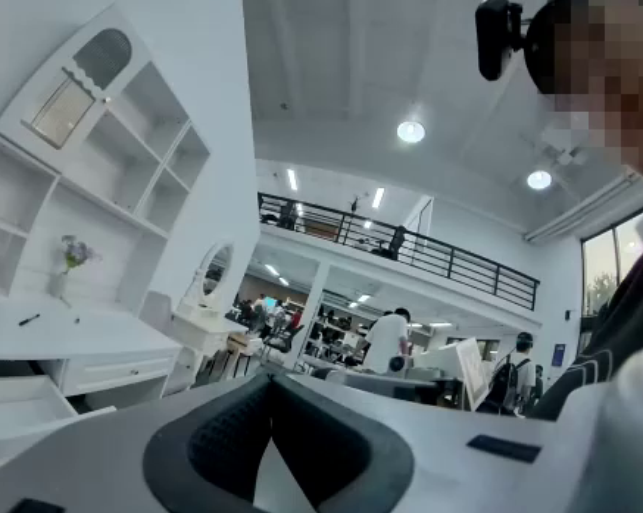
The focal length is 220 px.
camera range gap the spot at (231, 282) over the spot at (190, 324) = 4 feet
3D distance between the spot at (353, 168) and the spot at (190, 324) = 15 feet
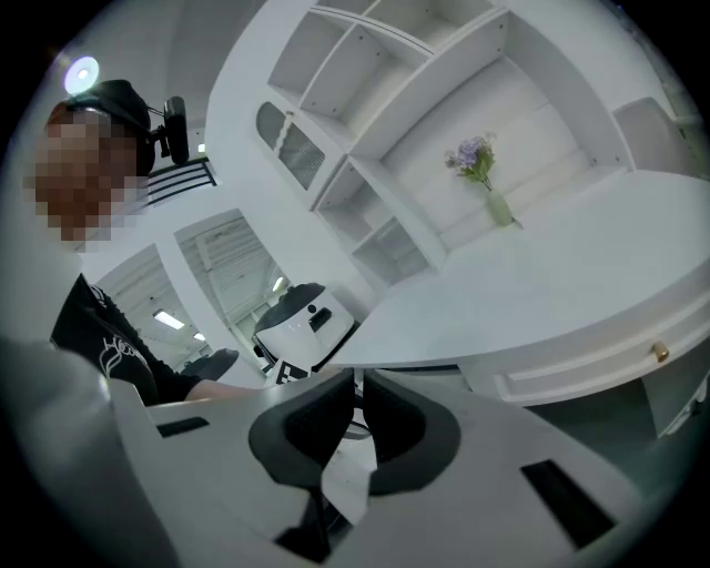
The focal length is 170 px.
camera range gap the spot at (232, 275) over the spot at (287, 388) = 10 feet
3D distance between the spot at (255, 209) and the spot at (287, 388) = 6 feet
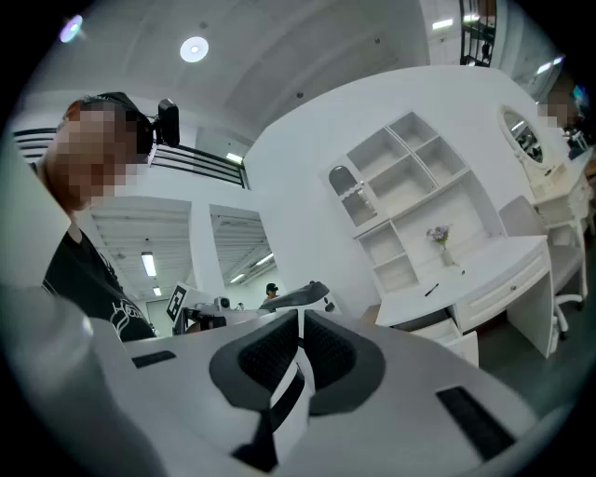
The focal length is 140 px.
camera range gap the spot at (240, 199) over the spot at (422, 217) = 4 feet
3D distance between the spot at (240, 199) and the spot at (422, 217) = 7 feet
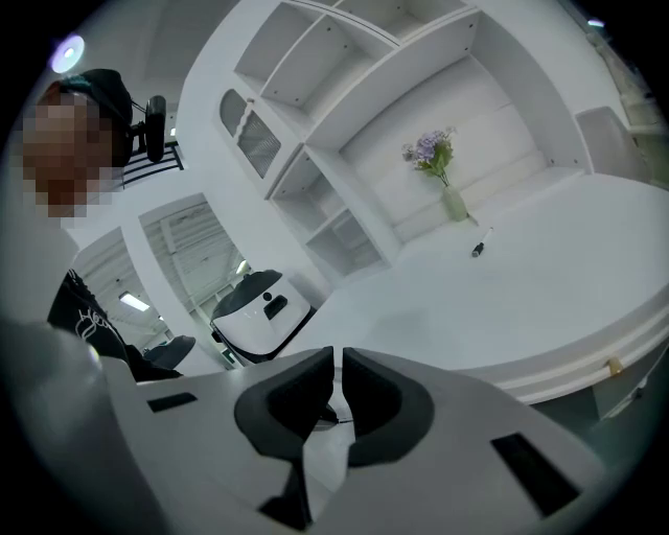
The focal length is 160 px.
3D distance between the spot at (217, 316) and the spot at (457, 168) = 4 feet
